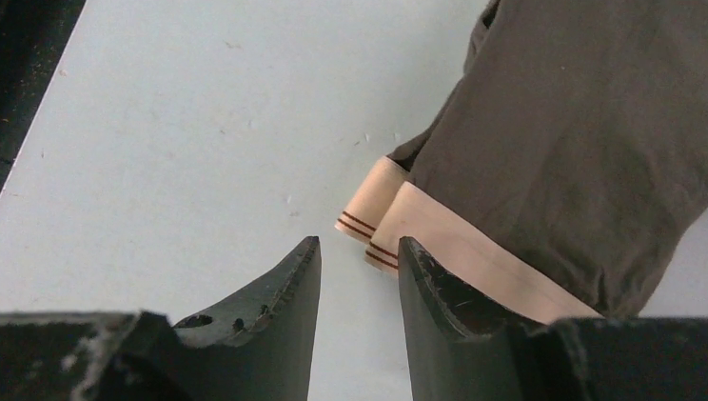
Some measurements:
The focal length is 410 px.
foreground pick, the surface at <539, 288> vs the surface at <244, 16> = the surface at <244, 16>
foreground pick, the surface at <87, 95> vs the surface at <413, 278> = the surface at <413, 278>
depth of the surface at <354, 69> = 17.2 cm
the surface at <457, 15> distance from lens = 18.0 cm
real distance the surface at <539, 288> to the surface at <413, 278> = 11.1 cm
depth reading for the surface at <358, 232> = 17.4 cm
